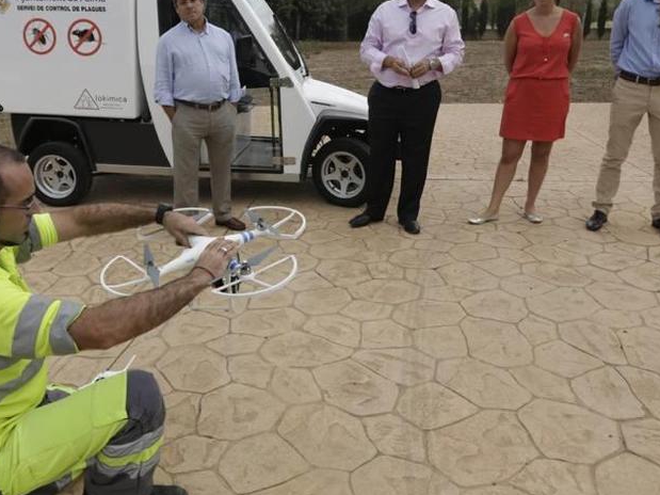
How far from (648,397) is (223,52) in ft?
11.8

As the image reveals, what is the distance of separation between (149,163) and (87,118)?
65 cm

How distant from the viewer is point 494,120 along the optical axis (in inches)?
434

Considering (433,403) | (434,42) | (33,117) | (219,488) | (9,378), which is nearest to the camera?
(9,378)

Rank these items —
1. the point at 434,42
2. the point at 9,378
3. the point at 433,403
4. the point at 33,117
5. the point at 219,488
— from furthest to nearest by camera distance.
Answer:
1. the point at 33,117
2. the point at 434,42
3. the point at 433,403
4. the point at 219,488
5. the point at 9,378

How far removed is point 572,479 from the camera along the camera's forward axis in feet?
8.10

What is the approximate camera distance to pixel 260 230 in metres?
2.21

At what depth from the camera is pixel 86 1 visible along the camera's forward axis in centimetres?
498

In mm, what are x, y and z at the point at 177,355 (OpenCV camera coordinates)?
(-822, 583, 3333)

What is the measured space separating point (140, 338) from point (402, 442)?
1.66 metres

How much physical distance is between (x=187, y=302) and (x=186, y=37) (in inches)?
132

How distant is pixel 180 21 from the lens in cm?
491

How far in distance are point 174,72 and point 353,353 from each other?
2.61 m

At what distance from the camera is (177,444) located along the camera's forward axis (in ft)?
8.72

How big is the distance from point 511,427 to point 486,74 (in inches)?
677

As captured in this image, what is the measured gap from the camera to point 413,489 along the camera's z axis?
2424mm

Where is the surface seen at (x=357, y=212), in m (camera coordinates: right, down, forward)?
(0.24, -0.31, 5.58)

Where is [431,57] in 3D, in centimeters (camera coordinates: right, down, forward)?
(73, -137, 456)

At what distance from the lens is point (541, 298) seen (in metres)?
3.95

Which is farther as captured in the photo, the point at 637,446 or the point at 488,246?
the point at 488,246

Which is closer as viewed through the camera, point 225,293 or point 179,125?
point 225,293

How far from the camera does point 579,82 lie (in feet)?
52.6

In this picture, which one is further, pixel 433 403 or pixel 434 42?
pixel 434 42
